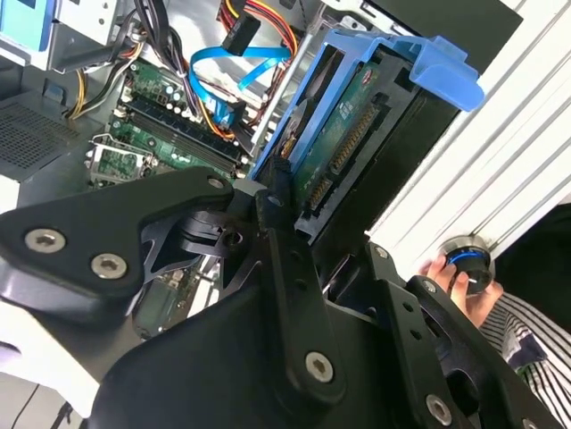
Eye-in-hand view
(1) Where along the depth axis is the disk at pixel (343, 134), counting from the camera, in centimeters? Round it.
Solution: 12 cm
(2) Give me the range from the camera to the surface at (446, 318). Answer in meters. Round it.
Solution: 0.11 m
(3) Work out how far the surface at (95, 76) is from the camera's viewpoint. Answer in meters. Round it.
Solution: 0.39 m
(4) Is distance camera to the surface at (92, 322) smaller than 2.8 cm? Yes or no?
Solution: No
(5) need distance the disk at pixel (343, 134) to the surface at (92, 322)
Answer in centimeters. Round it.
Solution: 9 cm
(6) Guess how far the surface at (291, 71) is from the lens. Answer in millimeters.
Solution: 246 mm
